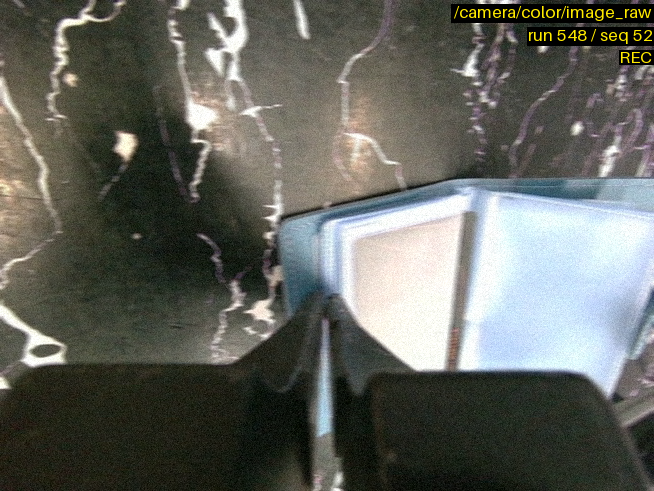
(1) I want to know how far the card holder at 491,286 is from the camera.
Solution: 17.3 cm
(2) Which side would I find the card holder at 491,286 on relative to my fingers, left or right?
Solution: right
